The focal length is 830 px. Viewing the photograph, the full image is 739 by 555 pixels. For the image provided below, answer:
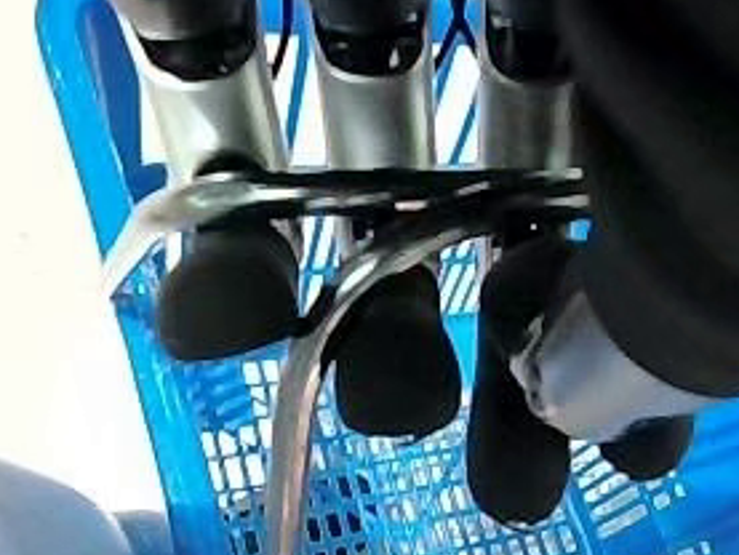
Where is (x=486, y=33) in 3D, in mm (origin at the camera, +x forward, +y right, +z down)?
(136, 18, -36)

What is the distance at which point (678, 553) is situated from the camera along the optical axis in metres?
0.410

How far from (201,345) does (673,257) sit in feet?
0.247

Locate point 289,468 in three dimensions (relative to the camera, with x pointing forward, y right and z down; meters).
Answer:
(0.140, -0.014, 0.033)

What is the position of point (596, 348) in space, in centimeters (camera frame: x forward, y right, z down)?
(9.6, 2.6, 0.8)

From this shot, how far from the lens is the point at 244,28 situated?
12.4cm

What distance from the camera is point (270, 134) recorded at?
140 millimetres

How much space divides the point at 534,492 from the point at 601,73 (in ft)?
0.295

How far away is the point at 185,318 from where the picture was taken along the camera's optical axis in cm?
12.5

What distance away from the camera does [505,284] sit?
128 millimetres

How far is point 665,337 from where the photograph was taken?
0.079m

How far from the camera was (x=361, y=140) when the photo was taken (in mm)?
146

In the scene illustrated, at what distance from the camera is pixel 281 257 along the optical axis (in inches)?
5.09

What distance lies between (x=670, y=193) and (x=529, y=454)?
3.07 inches

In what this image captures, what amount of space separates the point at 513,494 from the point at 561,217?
4.7cm

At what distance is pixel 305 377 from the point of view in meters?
0.130
